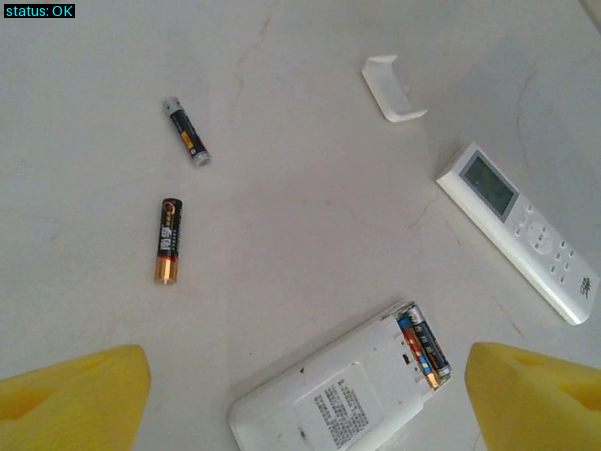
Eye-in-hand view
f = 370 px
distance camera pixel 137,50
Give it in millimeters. It's roughly 219 millimeters from the lens.
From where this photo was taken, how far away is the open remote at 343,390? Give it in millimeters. 179 millimeters or so.
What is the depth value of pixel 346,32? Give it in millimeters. Approximately 300 millimeters.
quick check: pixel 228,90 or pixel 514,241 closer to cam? It looks like pixel 228,90 is nearer.
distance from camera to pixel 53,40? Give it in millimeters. It's roughly 201 millimeters from the lens.
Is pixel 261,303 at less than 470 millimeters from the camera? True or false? True
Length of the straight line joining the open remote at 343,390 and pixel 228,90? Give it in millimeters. It's about 188 millimeters.
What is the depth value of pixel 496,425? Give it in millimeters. 81 millimeters.
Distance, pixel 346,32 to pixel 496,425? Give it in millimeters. 297 millimeters
